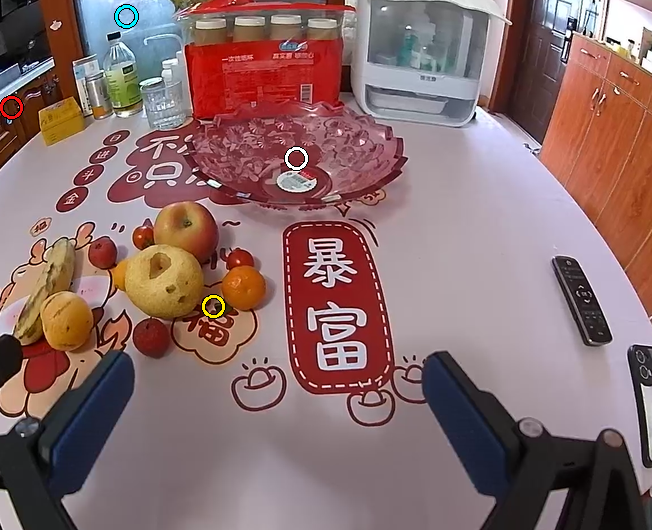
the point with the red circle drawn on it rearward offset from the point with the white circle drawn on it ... 0.511 meters.
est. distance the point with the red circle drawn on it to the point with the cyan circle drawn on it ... 1.170 meters.
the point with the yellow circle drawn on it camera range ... 0.316 meters.
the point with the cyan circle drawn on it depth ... 0.545 meters.
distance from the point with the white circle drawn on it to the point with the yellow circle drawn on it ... 0.281 meters.
